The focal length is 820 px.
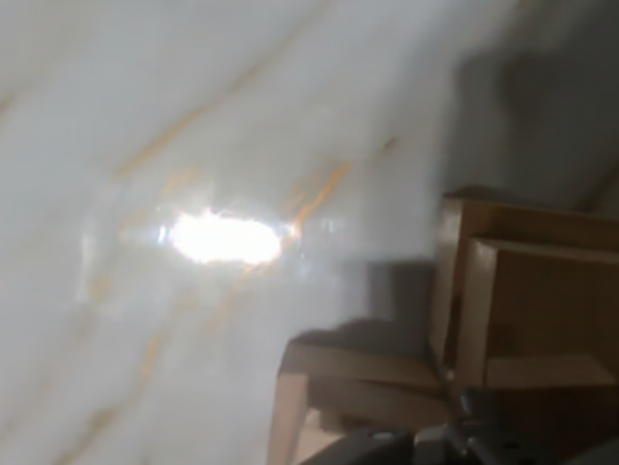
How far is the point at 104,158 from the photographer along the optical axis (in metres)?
0.339

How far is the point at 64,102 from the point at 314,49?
101 millimetres

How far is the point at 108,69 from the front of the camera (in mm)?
337

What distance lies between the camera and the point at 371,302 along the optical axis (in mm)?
339

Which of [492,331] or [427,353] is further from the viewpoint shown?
[427,353]

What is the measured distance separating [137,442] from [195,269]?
73 millimetres

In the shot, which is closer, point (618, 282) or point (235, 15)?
point (618, 282)

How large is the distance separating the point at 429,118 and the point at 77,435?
0.191 meters

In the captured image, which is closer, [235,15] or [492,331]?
[492,331]

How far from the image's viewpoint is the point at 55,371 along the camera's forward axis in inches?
13.54

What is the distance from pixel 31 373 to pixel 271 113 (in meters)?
0.140

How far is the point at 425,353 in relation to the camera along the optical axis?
1.100ft

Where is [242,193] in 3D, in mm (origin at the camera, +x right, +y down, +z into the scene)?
(-27, -16, 338)

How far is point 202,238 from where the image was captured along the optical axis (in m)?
0.340

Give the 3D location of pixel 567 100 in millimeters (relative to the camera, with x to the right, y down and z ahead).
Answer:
(107, -55, 332)

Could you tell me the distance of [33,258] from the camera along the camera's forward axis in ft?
1.122

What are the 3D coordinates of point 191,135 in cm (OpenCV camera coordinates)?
(-4.7, -3.9, 33.8)

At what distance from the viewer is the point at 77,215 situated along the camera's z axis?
13.41 inches

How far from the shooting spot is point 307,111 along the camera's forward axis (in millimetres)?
336

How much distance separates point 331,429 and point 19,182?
7.36 inches

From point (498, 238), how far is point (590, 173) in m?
0.087
